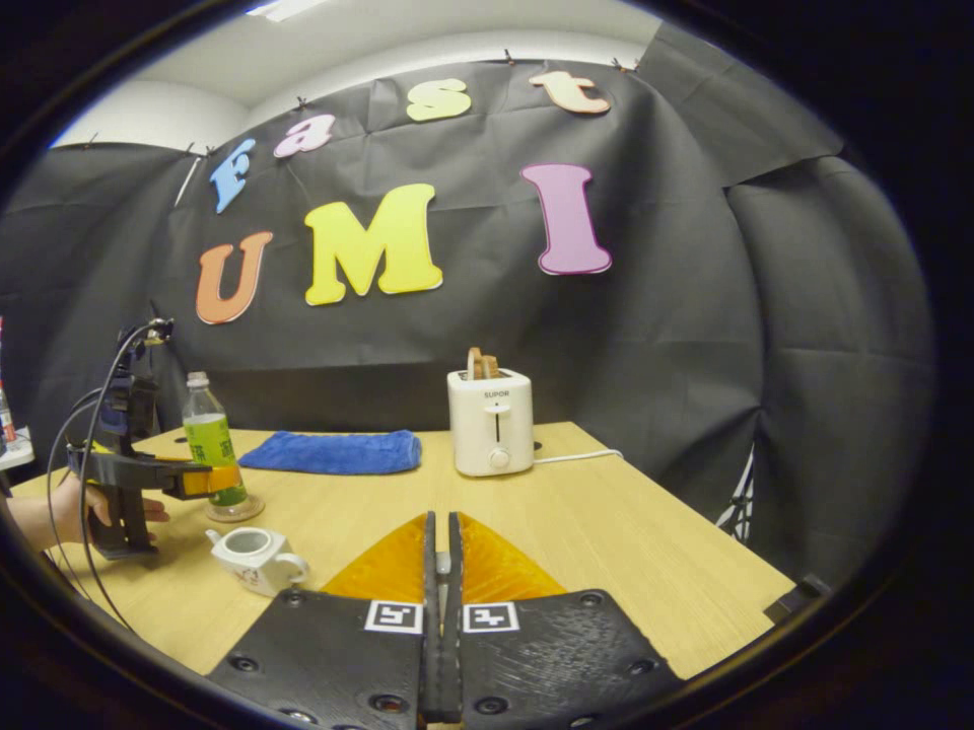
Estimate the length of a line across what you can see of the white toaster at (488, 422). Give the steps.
Actual span ≈ 12.3 cm
Endpoints: (450, 425), (531, 419)
Span in the image = √((531 - 450)² + (425 - 419)²) = 81 px
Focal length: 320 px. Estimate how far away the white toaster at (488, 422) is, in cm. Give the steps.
Distance = focal length × actual span / span in the image = 320 × 12.3 / 81 = 48.6 cm
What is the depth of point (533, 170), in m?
0.567
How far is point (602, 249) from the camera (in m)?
0.569
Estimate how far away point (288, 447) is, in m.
0.589
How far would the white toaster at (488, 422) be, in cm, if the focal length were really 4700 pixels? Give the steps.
Distance = focal length × actual span / span in the image = 4700 × 12.3 / 81 = 713.7 cm
